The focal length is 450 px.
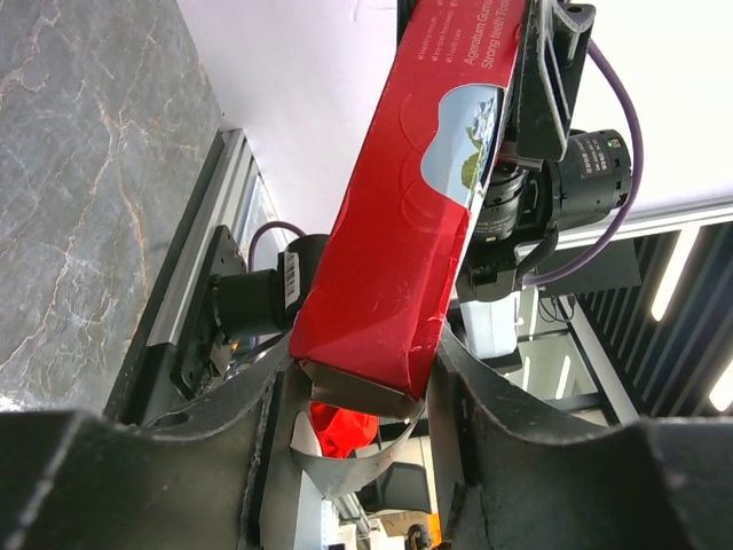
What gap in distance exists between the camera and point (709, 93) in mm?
622

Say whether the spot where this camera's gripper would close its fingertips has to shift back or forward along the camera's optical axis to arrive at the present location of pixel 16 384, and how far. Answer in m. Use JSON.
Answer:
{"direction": "forward", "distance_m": 0.064}

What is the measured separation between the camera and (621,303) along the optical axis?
389.9 cm

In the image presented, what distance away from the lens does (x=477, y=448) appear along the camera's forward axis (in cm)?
6.5

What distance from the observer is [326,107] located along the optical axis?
61.2cm

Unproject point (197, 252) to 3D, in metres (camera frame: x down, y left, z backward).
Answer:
(-0.023, 0.166, -0.424)

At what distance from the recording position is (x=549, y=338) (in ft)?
15.693

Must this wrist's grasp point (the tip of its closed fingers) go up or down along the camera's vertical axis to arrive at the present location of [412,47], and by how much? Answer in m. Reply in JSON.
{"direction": "up", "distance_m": 0.094}

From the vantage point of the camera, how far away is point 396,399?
0.118 m

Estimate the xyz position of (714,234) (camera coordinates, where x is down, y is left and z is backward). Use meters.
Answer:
(-0.265, -2.113, -2.750)

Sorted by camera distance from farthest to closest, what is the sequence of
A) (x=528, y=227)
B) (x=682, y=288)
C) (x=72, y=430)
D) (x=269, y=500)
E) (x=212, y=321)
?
(x=682, y=288) → (x=212, y=321) → (x=528, y=227) → (x=269, y=500) → (x=72, y=430)

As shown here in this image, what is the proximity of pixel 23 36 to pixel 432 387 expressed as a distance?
0.308 metres

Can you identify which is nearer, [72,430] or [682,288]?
[72,430]

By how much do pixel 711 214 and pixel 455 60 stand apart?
843 mm

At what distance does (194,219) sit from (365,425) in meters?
0.477

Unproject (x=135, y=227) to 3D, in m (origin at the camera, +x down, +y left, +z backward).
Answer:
(-0.037, 0.178, -0.334)

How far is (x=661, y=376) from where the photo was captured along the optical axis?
3.412m

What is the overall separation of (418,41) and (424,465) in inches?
148.78

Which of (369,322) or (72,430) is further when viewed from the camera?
(369,322)

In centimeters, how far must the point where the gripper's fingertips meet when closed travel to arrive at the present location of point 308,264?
25.2

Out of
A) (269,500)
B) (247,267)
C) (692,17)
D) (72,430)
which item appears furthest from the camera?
(692,17)

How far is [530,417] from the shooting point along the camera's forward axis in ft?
0.239

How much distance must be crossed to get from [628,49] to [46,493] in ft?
2.354

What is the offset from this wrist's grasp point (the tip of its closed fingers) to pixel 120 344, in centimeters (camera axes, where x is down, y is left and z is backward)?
(2.6, 16.5, -14.5)

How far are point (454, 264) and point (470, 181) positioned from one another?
0.081 ft

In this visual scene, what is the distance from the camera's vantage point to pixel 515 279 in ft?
1.208

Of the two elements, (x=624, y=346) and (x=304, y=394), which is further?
(x=624, y=346)
